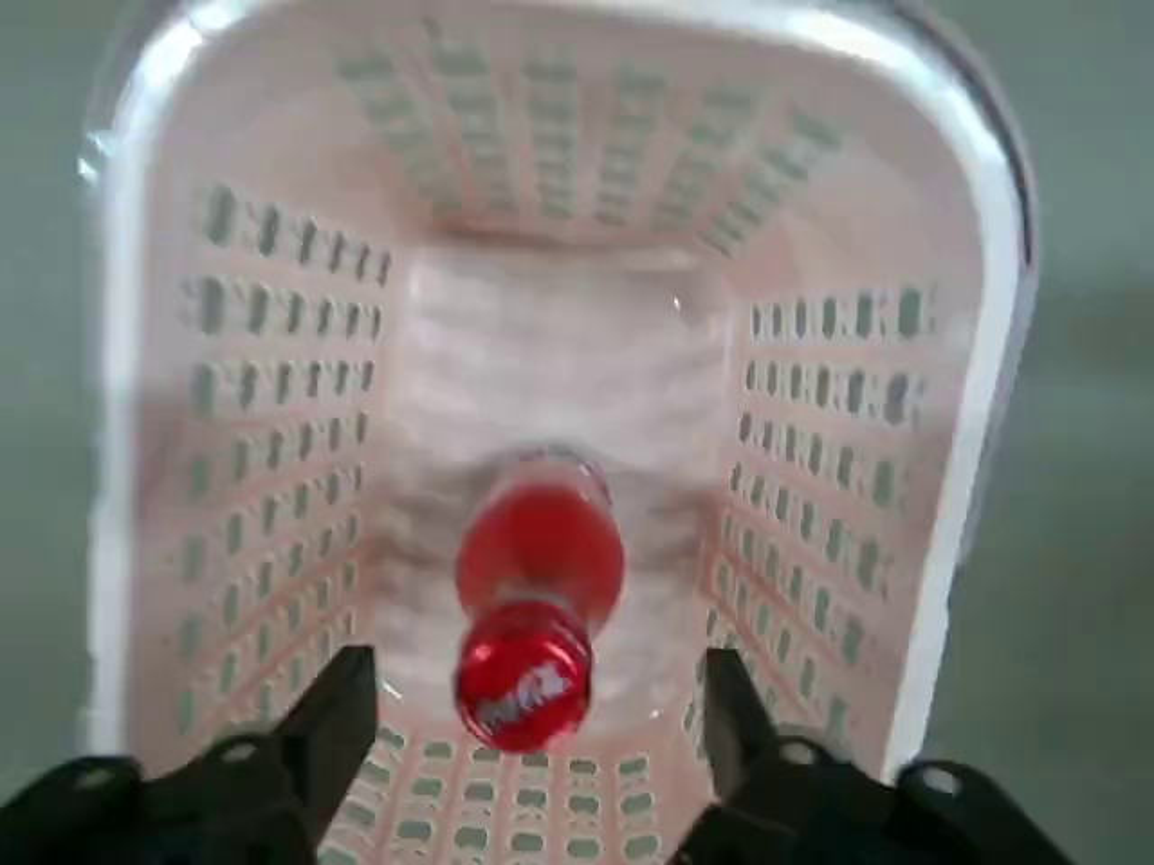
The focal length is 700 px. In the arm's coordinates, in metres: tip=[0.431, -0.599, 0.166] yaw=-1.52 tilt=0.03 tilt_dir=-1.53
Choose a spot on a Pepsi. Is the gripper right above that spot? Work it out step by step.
Pepsi: at (543, 550)
Spot straight below the gripper: (543, 669)
Offset right in the image ≈ -0.001 m
Offset up in the image ≈ 0.017 m
Image right, in the arm's axes = (cos(yaw), sin(yaw)) = (cos(-1.52), sin(-1.52)) = (0.051, -0.999)
Image up, in the arm's axes = (-sin(yaw), cos(yaw)) = (0.999, 0.051)
Move = offset right × image right + offset up × image up = -0.001 × (0.051, -0.999) + 0.017 × (0.999, 0.051) = (0.017, 0.002) m
New position = tip + move = (0.431, -0.599) + (0.017, 0.002) = (0.448, -0.597) m
Length of the move = √(0.017² + 0.002²) = 0.017 m
Lined up (within 0.02 m)? 0.017 < 0.02, so yes
